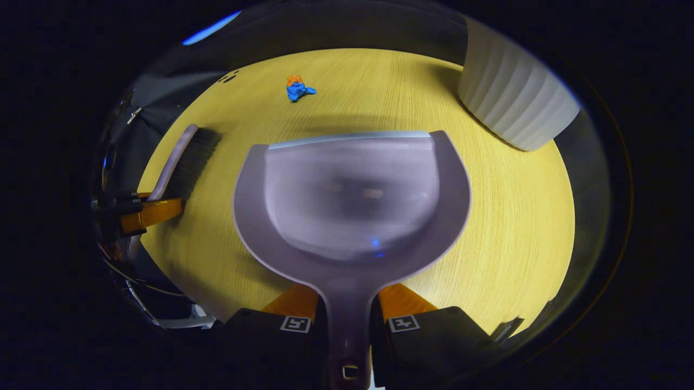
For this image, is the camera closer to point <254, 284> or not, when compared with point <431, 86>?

yes

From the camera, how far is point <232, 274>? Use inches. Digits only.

5.7

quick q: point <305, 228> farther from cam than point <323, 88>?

no

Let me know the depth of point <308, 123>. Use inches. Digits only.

7.6

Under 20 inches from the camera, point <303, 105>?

yes

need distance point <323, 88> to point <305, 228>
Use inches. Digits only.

9.4

